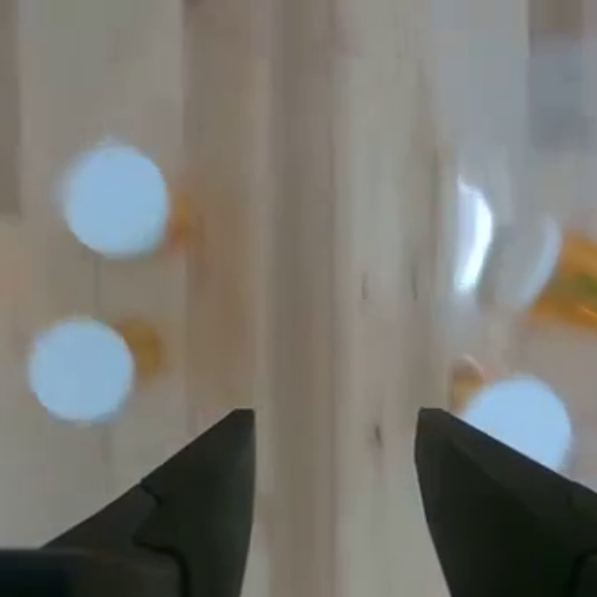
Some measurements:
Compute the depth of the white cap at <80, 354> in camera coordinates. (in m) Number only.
0.250

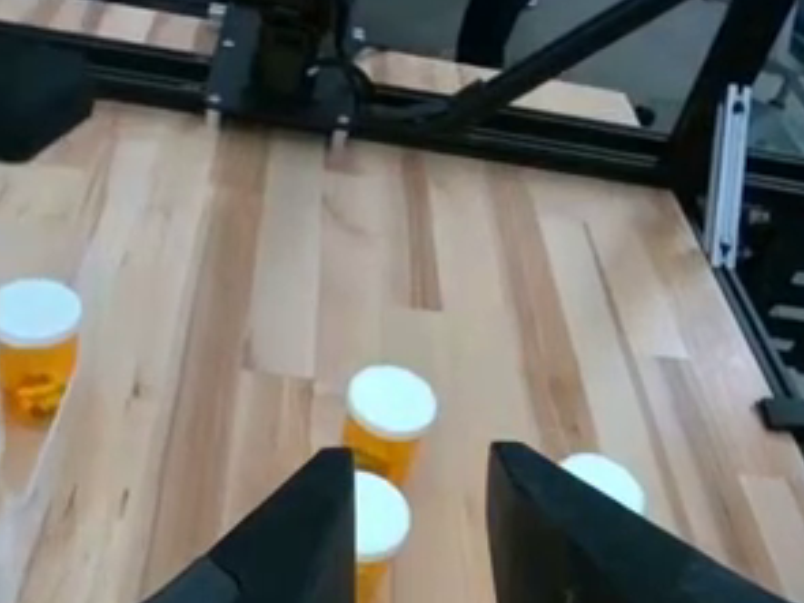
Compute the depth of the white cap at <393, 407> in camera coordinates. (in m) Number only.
0.440

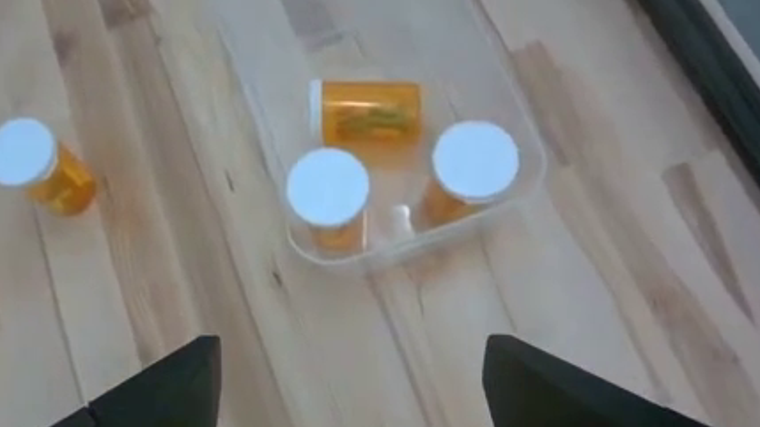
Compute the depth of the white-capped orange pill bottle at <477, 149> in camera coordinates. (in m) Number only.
0.308

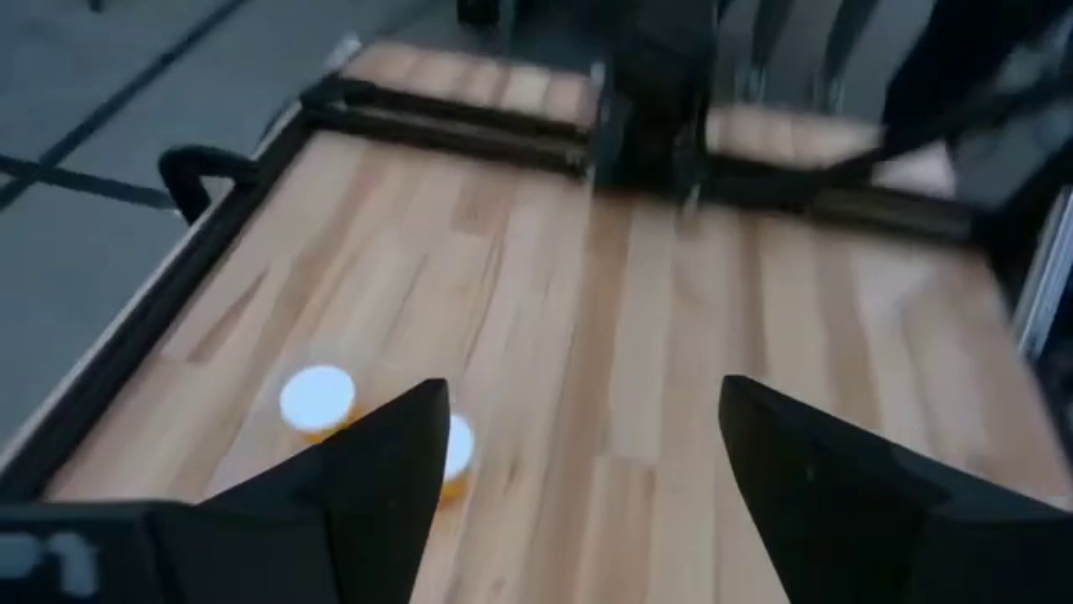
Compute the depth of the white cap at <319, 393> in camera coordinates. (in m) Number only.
0.337

